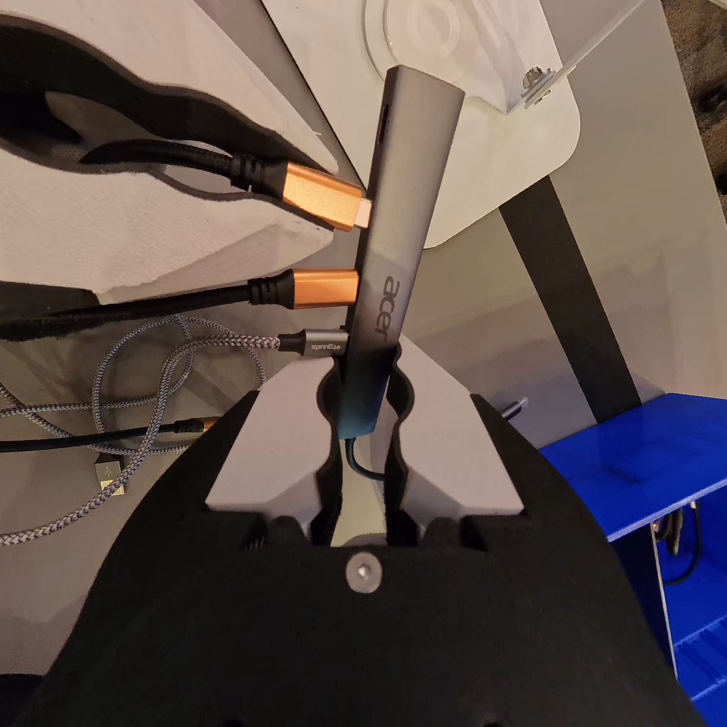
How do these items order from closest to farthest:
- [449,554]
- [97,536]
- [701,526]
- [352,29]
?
[449,554] < [352,29] < [97,536] < [701,526]

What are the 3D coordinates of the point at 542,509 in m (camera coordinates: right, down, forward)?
(0.037, 0.030, 0.063)

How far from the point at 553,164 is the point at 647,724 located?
0.29 meters

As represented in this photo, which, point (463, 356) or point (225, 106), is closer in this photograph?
point (225, 106)

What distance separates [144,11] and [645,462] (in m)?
0.30

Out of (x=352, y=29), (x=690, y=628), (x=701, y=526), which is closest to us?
(x=352, y=29)

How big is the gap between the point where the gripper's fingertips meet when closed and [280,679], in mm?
127

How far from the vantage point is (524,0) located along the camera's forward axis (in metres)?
0.20

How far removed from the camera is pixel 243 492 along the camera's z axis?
66mm

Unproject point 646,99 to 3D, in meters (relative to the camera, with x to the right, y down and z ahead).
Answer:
(0.220, -0.204, 0.236)

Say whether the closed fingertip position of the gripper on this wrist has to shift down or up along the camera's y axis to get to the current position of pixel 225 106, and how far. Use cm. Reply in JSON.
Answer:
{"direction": "up", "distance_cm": 3.9}

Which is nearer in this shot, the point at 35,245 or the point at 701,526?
the point at 35,245

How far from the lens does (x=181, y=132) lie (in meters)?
0.07

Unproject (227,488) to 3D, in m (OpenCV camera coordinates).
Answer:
(-0.030, 0.027, 0.066)

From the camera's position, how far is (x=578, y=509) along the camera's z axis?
6.3 centimetres

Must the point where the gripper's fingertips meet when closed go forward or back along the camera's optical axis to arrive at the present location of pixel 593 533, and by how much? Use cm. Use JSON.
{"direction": "back", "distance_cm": 9.3}

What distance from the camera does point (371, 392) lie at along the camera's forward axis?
0.392 ft

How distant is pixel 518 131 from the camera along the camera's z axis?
0.22m

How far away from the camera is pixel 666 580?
0.978ft

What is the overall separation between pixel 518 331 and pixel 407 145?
0.20m

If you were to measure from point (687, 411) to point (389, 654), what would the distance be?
32.7 centimetres

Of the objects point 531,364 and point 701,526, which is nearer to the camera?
point 531,364

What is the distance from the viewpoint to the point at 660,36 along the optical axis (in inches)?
9.11

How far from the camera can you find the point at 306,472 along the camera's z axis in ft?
0.23

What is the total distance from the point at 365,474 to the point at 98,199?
0.15m

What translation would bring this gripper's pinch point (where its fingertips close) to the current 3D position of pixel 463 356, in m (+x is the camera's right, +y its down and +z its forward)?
(0.079, 0.010, 0.087)
